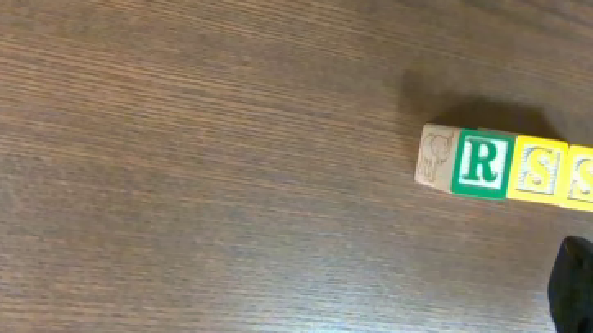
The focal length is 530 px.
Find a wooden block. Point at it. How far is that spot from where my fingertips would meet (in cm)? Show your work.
Where the fingertips would meet: pixel (251, 281), depth ~ 9.5 cm
Wooden block: pixel (439, 140), depth ~ 25.1 cm
Ahead = object depth - fingertip depth = 25.1 - 9.5 = 15.6 cm
Right of the fingertips ~ 8.7 cm
Down from the fingertips ~ -1.1 cm
Total distance = sqrt(ahead**2 + right**2 + down**2) = sqrt(15.6**2 + 8.7**2 + (-1.1)**2) = 17.9 cm
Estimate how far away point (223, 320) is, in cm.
24.8
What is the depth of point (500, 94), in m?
0.28
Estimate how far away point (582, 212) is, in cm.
29.2
